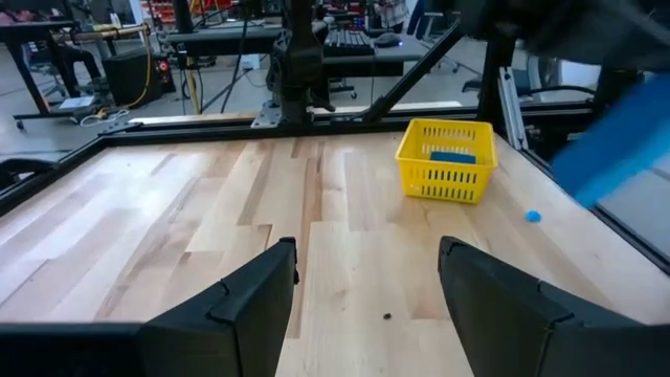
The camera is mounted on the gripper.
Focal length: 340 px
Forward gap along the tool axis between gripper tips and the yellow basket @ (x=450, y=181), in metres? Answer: 0.287 metres
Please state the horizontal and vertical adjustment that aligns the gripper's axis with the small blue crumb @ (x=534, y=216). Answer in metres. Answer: right 0.208 metres / down 0.098 metres
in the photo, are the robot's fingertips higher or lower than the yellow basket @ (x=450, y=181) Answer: lower
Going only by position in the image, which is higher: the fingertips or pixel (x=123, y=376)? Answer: the fingertips
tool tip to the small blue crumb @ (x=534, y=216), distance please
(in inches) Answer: 13.3 inches
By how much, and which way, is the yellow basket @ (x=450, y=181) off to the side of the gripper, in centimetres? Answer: right 12.3 centimetres
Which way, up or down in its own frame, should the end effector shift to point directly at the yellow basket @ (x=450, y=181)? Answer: down
